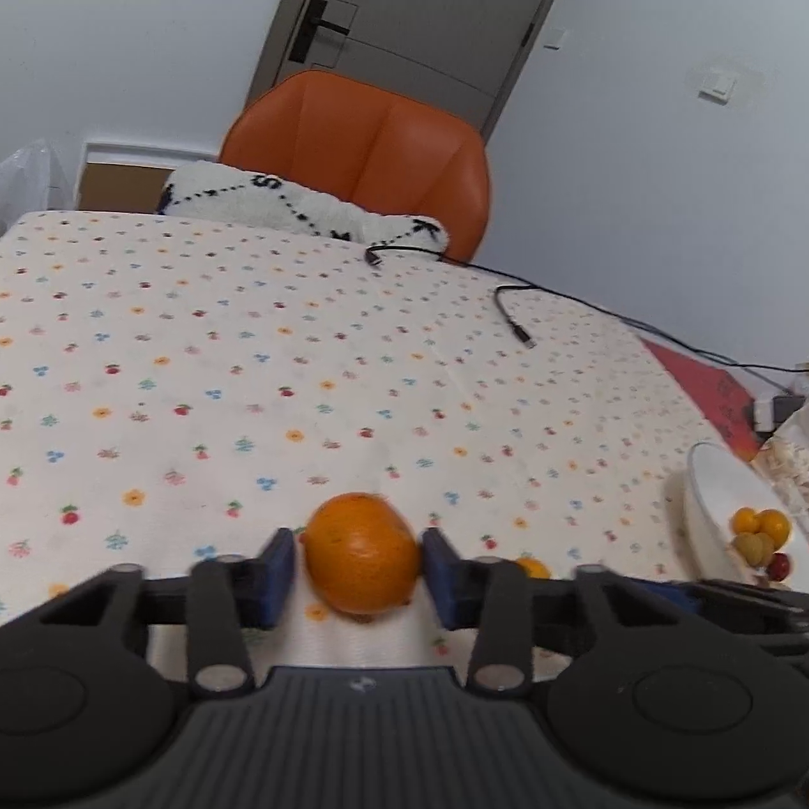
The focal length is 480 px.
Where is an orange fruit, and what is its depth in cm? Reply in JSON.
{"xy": [363, 557], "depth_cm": 13.7}
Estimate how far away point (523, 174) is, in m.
1.362
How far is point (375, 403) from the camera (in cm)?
25.5
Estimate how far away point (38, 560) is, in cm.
12.9
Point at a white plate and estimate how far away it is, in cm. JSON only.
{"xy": [721, 485], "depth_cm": 30.6}
